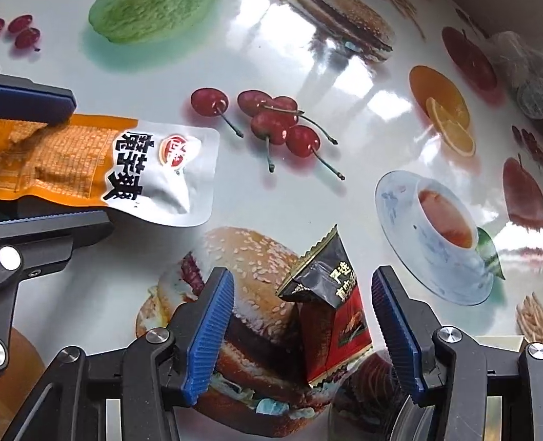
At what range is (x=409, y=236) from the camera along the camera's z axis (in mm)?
162

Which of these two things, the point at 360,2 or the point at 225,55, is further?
the point at 360,2

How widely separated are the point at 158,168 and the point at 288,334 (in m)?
0.089

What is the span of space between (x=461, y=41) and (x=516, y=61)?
68 mm

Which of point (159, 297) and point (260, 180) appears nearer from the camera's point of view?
point (159, 297)

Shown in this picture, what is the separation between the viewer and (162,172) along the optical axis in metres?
0.123

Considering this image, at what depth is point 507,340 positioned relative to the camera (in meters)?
0.128

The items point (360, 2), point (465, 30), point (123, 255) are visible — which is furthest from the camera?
point (465, 30)

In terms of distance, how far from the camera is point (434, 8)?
249 mm

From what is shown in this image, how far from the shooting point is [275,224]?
0.468 ft

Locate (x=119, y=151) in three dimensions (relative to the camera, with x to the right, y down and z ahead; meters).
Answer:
(-0.065, -0.028, 0.121)

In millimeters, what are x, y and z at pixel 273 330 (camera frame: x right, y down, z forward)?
(0, 48, 131)

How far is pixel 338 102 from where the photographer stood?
0.561 ft

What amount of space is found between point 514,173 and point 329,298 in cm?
22.4

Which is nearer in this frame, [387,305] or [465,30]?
[387,305]

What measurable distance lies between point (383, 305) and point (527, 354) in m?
0.053

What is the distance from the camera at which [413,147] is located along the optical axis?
179 mm

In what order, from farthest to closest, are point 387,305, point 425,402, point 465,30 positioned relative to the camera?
point 465,30, point 387,305, point 425,402

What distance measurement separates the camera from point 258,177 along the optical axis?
5.73 inches

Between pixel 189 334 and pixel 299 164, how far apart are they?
0.099 metres

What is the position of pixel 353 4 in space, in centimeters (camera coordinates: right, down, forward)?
(6.3, -17.3, 20.4)

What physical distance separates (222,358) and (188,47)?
0.157 m

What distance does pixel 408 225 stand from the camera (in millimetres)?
164
